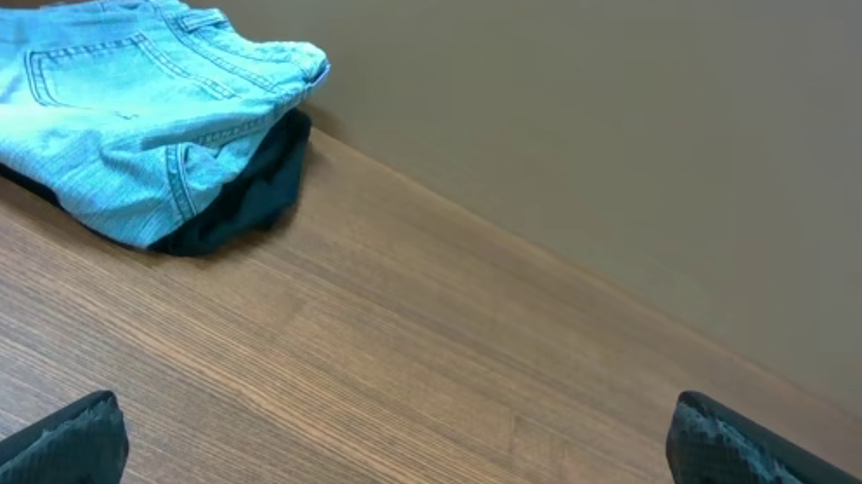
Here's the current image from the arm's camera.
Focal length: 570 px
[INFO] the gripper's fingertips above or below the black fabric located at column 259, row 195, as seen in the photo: below
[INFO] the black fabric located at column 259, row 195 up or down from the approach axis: down
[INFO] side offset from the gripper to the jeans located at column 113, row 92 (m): 0.226 to the left
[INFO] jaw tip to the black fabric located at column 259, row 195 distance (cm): 34.8
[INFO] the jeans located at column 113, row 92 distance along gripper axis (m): 0.367
